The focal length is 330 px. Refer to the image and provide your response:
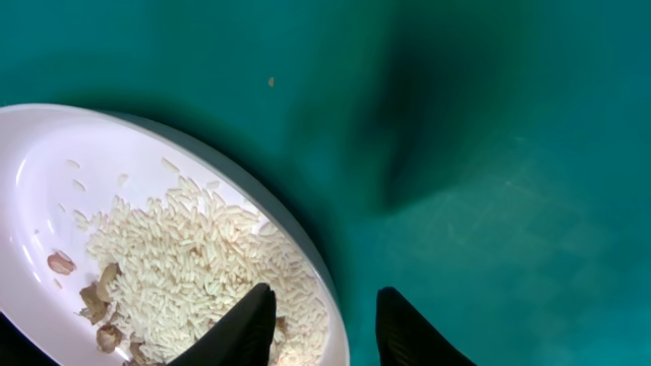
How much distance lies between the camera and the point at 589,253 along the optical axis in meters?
0.103

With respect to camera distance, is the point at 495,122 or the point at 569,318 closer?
the point at 495,122

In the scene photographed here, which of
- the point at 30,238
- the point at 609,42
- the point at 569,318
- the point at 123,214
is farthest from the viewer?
the point at 30,238

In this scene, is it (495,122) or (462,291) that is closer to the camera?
(495,122)

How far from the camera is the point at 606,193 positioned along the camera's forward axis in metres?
0.094

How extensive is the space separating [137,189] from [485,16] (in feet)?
0.434

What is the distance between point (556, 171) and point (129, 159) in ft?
0.476

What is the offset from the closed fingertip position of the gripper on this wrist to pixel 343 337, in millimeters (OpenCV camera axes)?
(8, 27, 35)

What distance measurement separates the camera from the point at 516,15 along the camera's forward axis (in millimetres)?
80

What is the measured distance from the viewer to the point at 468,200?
0.105 m

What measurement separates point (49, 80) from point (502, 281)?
0.182 m

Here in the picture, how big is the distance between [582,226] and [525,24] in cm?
6.3

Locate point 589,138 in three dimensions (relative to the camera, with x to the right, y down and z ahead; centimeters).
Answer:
(7.1, -1.2, 8.9)

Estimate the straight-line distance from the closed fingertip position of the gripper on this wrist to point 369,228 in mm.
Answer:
33

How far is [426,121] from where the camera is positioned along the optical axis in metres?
0.097

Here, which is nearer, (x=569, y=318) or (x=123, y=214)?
(x=569, y=318)

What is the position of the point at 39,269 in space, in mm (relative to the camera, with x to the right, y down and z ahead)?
(-152, 46, 173)

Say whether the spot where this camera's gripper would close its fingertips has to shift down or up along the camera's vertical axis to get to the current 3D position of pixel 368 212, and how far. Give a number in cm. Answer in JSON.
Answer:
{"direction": "up", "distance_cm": 2.4}

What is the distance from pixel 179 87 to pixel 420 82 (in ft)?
0.257

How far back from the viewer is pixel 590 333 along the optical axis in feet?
0.381

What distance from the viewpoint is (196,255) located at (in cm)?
13.5

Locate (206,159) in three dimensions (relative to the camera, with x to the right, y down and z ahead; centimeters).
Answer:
(-3.7, -0.8, 10.3)

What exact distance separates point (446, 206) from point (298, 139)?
5.3 cm

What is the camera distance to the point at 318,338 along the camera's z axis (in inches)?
5.53

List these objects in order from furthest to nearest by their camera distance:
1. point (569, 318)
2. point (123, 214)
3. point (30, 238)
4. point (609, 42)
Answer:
point (30, 238) > point (123, 214) > point (569, 318) > point (609, 42)

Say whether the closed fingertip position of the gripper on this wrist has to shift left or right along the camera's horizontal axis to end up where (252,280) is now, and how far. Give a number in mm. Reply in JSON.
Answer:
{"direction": "left", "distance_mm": 29}

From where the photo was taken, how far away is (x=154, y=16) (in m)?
0.102
